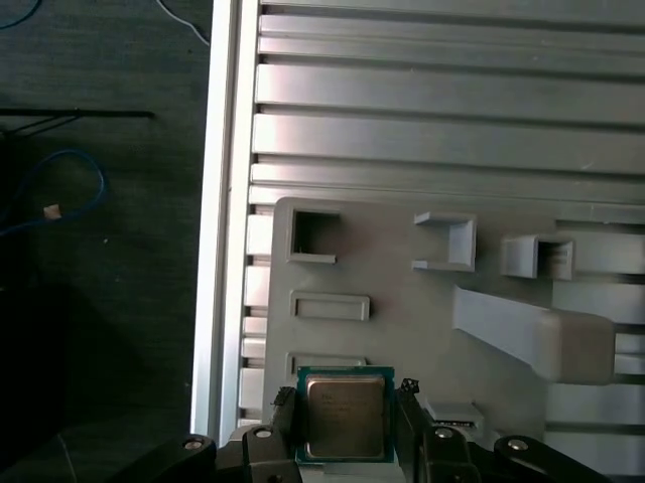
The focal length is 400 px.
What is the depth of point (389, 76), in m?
0.314
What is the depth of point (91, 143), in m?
1.173
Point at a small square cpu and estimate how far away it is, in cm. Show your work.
Position in the image: (348, 399)
Endpoints: (345, 367), (345, 460)
Size in the image = 460 - 367 = 93 px
Physical size ≈ 3.3 cm
Distance from the camera = focal length * physical size / size in the image = 400 * 3.3 / 93 = 14.2 cm
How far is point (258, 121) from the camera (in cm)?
31.4
